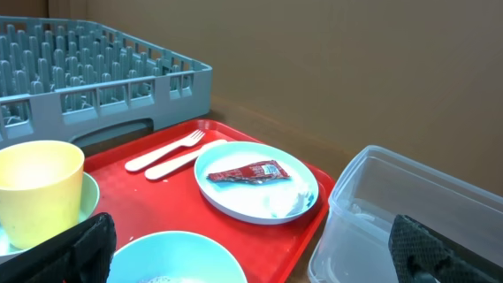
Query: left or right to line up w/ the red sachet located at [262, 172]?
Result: The answer is right.
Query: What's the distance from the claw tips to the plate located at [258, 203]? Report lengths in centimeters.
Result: approx 30.1 centimeters
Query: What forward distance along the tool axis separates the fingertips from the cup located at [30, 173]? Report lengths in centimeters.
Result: Around 15.4 centimeters to go.
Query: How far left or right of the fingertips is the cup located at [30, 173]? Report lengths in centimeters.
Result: 21.4 centimeters left, approximately.
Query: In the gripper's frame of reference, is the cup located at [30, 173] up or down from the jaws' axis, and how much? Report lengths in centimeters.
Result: It's 8.6 centimeters down in the gripper's frame.
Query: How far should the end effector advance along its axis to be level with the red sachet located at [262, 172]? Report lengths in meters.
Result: Still 0.298 meters.
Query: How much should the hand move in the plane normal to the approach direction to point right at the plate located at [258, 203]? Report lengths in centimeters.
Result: Move 0.6 centimeters right and 18.9 centimeters down.
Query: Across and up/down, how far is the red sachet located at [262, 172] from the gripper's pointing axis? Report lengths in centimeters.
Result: Go 1.2 centimeters right and 18.0 centimeters down.
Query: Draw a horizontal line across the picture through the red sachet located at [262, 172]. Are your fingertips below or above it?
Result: In the picture, the fingertips are below the red sachet located at [262, 172].
